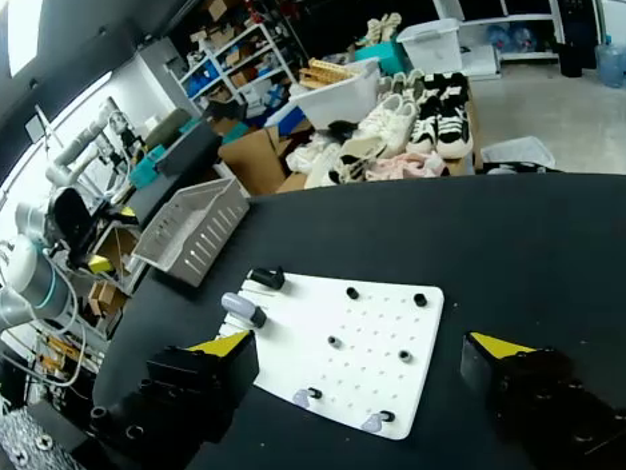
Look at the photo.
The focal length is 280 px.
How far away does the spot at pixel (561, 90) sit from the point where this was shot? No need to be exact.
about 137 centimetres
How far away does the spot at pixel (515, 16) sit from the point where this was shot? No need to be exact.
about 145 centimetres
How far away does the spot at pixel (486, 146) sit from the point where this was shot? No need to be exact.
about 142 centimetres
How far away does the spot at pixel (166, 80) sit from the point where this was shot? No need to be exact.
about 400 centimetres
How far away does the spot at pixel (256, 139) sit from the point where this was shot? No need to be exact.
about 159 centimetres
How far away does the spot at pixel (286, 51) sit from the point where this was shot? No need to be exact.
about 302 centimetres
